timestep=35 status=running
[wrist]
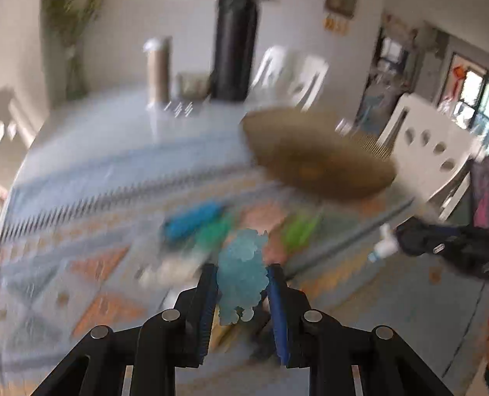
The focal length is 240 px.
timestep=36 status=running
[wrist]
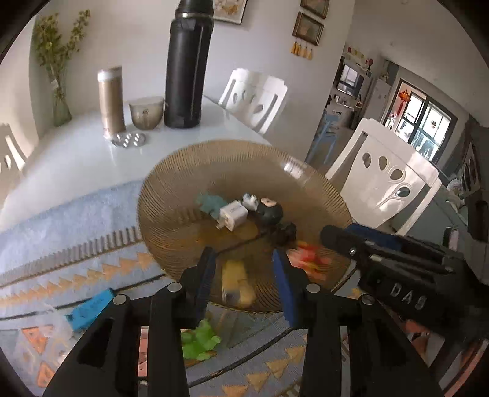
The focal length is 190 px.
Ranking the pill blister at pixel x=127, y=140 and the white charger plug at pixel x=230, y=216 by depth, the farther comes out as the pill blister.
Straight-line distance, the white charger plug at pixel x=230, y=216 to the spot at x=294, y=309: 7.3 inches.
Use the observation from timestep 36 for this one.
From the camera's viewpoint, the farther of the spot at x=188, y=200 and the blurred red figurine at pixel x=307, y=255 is the spot at x=188, y=200.
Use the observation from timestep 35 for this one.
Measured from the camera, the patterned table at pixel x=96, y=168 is 13.8 inches away.
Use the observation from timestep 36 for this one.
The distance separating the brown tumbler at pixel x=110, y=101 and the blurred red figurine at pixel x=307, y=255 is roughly 20.9 inches.
